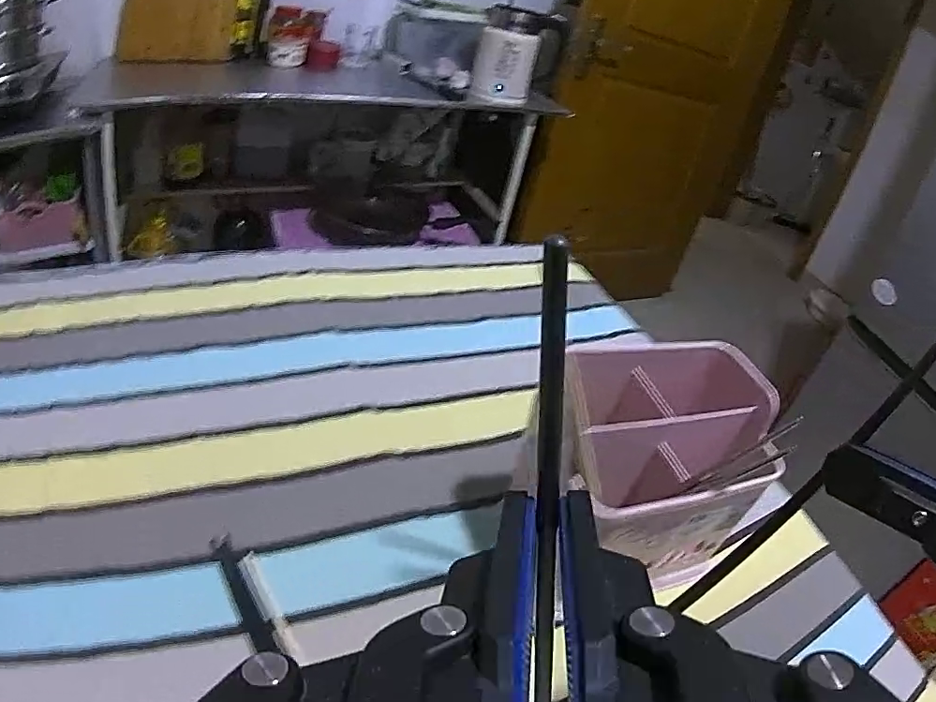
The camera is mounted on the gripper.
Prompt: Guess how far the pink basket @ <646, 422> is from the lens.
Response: 33.0 cm

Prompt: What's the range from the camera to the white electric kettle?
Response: 120.1 cm

